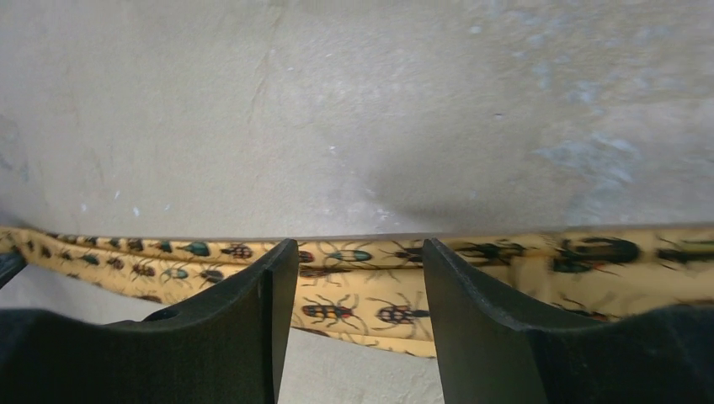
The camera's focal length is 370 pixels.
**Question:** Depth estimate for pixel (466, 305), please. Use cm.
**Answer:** approximately 8.8 centimeters

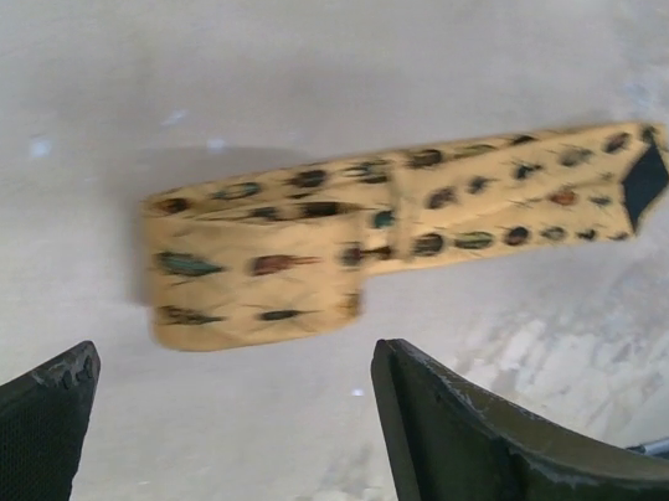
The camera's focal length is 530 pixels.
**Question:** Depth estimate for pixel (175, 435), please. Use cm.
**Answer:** approximately 25.6 centimeters

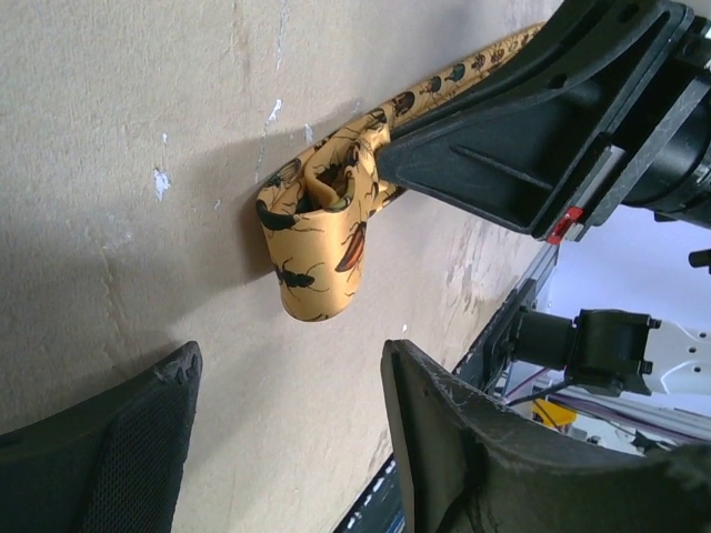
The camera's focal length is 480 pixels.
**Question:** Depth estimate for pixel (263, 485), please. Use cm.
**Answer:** approximately 20.6 centimeters

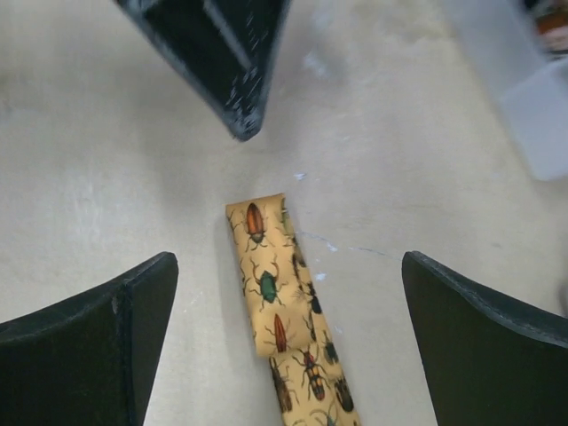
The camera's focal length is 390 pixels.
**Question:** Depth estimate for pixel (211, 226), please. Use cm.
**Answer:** approximately 25.9 centimeters

